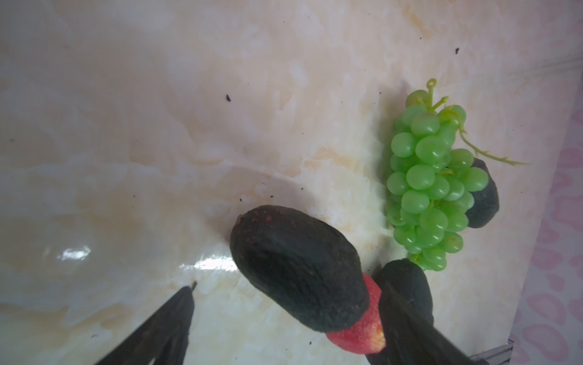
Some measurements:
Query: Measure point (416, 142) to the avocado at pixel (296, 268), straight line. (Unit: inches)
Result: About 5.0 inches.
Query: Measure point (521, 214) to point (173, 352), straight line. (Unit: inches)
Result: About 25.1 inches.
Query: Measure point (61, 341) to point (153, 57), straight line. (Unit: inches)
Result: About 5.3 inches.
Query: Measure point (46, 30) to point (60, 206), straight line. (Unit: inches)
Result: About 2.7 inches.
Query: Where along the depth axis is the avocado at pixel (296, 268), counting from the camera? (Unit: inches)
Result: About 4.0 inches.
Query: What's the distance to point (521, 214) from the camera position? (Unit: inches)
Result: About 16.7 inches.
Query: Which of these is closer to the viewer: point (153, 57) or point (416, 142)?
Result: Point (153, 57).
